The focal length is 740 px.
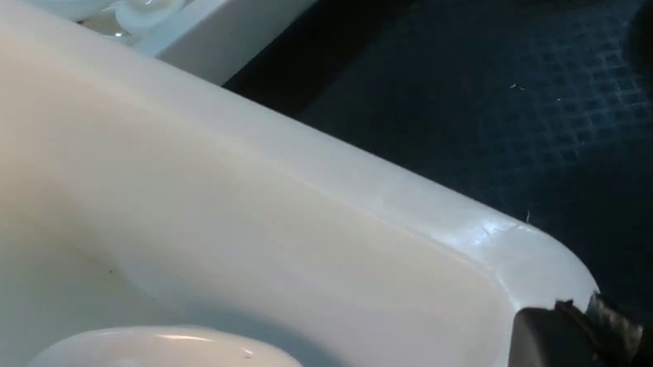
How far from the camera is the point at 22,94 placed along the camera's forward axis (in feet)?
0.953

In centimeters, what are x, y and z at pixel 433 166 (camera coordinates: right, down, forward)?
(5.9, -0.9, 41.1)

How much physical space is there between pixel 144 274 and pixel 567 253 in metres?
0.210

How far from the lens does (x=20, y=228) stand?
0.389 m

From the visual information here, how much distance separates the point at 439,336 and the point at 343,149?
64 mm

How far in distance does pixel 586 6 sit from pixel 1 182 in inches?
14.82

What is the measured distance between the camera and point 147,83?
0.243 m

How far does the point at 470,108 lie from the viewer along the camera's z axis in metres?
0.440

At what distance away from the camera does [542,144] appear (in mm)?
418

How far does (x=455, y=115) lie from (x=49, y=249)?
238 millimetres

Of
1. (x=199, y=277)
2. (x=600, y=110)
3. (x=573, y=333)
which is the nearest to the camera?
(x=573, y=333)

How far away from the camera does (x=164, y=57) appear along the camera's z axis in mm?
343

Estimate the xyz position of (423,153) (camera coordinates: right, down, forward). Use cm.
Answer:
(5.5, -1.7, 41.8)

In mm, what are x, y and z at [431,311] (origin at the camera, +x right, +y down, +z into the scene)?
(31, 38, 220)

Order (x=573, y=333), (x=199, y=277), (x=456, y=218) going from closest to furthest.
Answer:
(x=573, y=333) < (x=456, y=218) < (x=199, y=277)

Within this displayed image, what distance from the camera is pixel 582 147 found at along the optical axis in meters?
0.415

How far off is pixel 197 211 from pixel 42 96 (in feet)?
0.250

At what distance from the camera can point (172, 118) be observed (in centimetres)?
23.7

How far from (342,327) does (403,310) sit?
0.037 metres

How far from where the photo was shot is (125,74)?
246 mm

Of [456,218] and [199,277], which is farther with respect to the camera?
[199,277]

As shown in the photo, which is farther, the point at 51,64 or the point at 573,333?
the point at 51,64

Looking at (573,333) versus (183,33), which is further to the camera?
(183,33)
